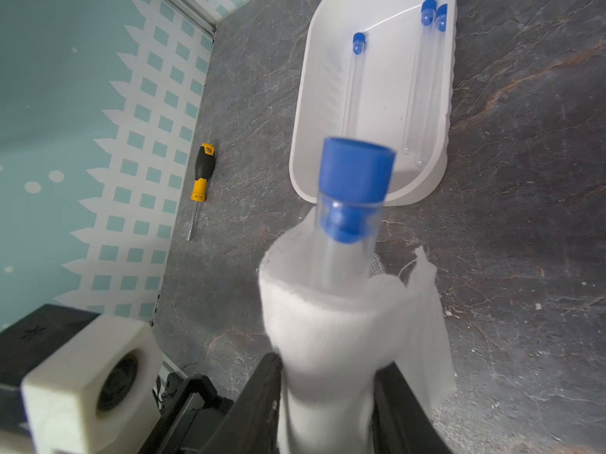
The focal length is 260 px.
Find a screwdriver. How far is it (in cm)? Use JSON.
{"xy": [205, 155], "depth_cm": 50.6}
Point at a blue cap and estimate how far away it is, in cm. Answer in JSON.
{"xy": [425, 18], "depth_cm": 28.9}
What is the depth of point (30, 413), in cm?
8.1
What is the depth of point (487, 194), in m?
0.233
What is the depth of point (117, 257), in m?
0.579
